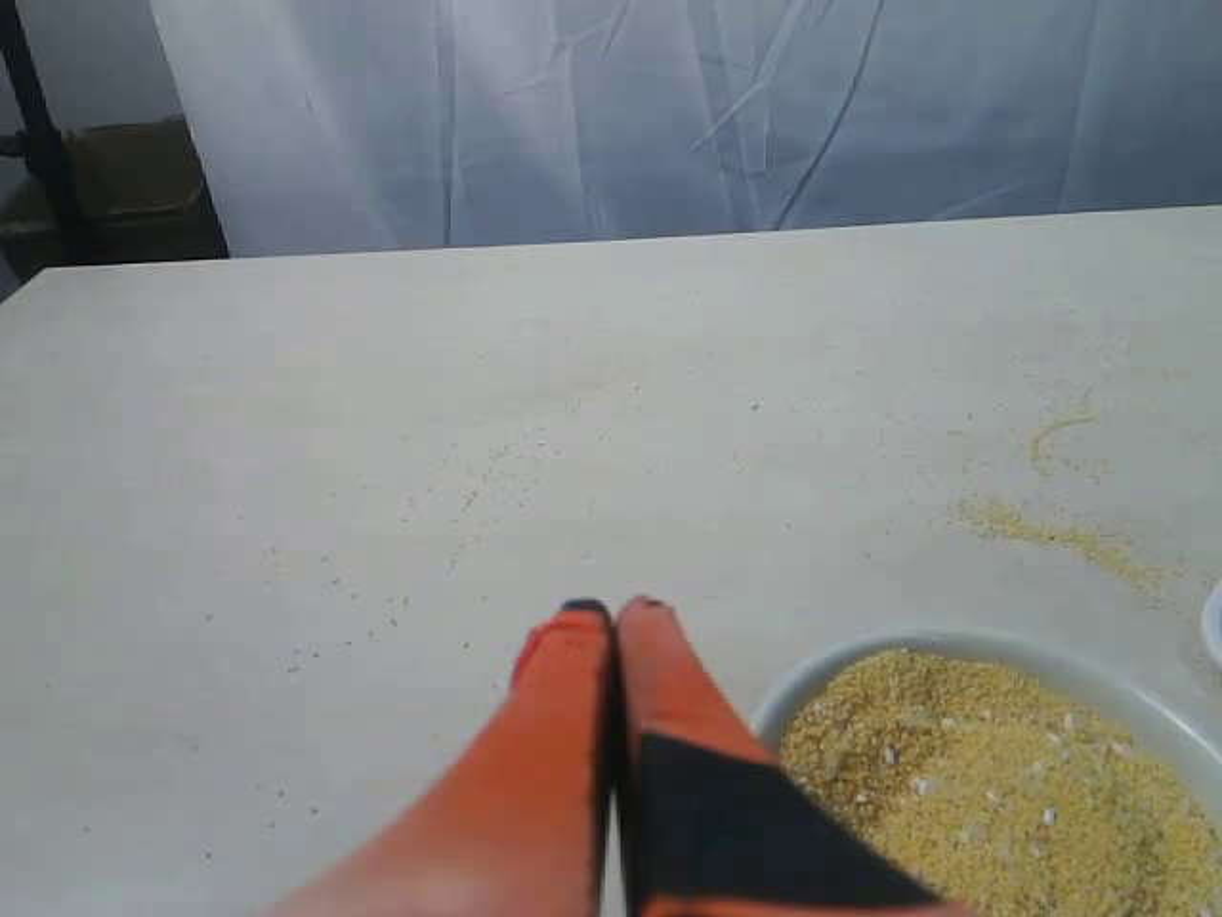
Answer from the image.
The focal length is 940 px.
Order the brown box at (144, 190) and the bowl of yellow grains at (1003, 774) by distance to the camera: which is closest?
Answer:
The bowl of yellow grains is closer to the camera.
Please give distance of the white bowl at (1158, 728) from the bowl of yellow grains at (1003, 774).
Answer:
Around 43 millimeters.
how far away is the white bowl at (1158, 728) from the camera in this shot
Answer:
The camera is 248 millimeters from the white bowl at (1158, 728).
